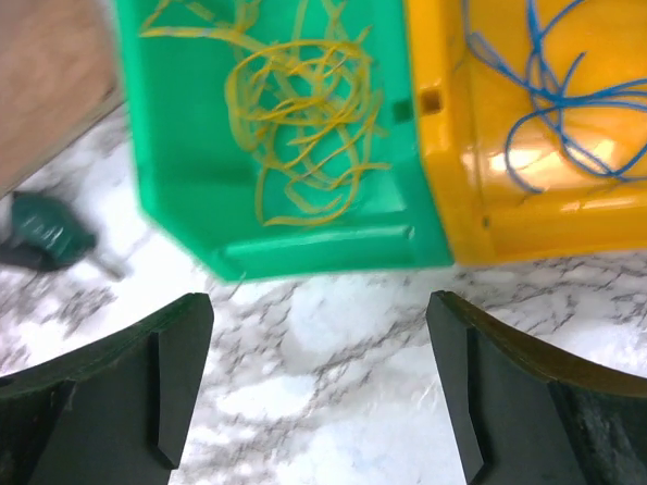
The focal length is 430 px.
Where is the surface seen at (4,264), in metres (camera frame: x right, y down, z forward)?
(-0.243, 0.017, 0.328)

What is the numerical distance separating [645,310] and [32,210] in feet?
1.185

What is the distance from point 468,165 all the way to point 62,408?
0.419 ft

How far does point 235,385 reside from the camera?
0.270 meters

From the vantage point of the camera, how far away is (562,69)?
176 millimetres

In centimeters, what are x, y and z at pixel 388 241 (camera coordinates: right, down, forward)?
(2.7, 0.0, 17.5)

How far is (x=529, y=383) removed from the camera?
0.240ft

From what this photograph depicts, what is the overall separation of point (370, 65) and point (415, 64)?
0.086 meters

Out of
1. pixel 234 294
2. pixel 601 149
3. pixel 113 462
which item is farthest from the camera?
pixel 234 294

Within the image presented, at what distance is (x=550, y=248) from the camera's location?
156mm

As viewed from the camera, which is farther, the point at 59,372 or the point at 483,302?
the point at 483,302

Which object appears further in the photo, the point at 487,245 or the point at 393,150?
the point at 487,245

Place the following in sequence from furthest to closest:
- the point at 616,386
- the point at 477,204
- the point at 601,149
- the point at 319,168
the point at 319,168, the point at 601,149, the point at 477,204, the point at 616,386

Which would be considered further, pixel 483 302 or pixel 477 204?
pixel 483 302

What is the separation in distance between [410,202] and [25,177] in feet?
1.065

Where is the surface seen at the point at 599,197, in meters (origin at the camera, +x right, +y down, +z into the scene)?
(0.095, -0.015, 0.143)

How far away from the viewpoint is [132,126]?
0.594 ft

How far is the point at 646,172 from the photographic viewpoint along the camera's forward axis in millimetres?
168

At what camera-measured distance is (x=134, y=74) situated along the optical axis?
17.9 centimetres

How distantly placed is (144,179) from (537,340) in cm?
15.8

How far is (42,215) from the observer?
0.296m

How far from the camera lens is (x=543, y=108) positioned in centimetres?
18.1

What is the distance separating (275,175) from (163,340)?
0.473ft
